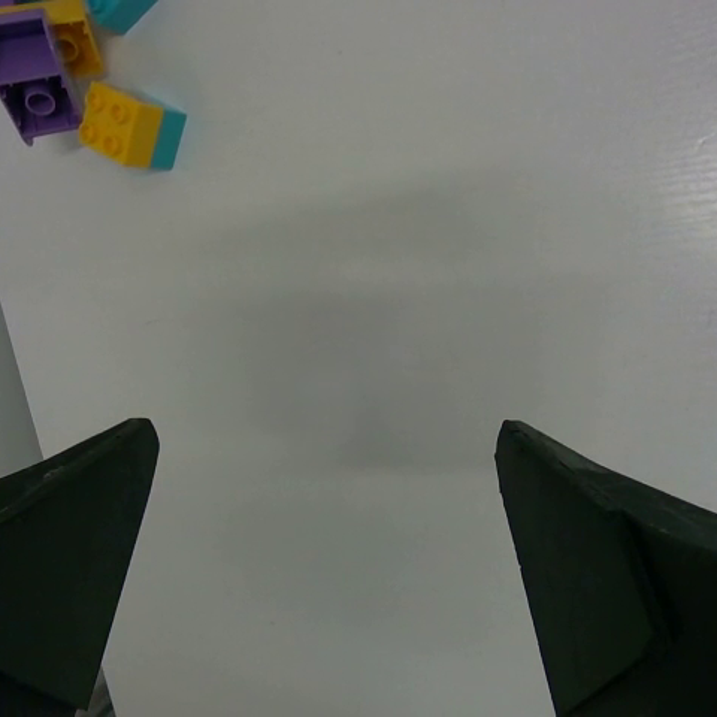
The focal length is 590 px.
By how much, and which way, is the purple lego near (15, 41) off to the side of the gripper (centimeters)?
left by 14.6
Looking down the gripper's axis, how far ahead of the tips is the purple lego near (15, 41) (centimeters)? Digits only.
20.3
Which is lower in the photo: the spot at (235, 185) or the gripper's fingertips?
the gripper's fingertips
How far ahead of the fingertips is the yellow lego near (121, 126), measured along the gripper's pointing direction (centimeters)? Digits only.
19.0
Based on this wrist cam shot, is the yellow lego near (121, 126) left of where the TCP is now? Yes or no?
yes
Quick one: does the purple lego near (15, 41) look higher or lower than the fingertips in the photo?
higher
